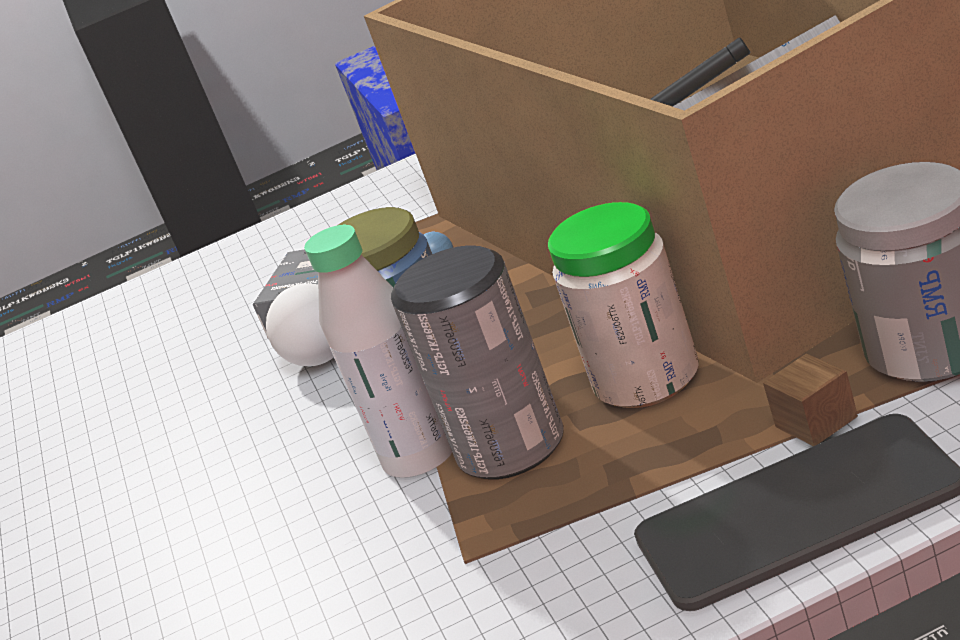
[request] Find the depth of the marker at (703, 73). Report lengths in cm.
[reply] 108.4 centimetres
[request] Find the depth of point (447, 360). Report lengths in cm.
[reply] 88.9 centimetres
[request] Find the depth of the phone at (796, 510). Report lengths in cm.
[reply] 81.4 centimetres
[request] Find the depth of point (870, 498). Report lengths in cm.
[reply] 80.4 centimetres
[request] Find the depth of the ball at (298, 326). Report lengths in cm.
[reply] 108.9 centimetres
[request] Find the depth of point (211, 570). Report lengths in cm.
[reply] 95.2 centimetres
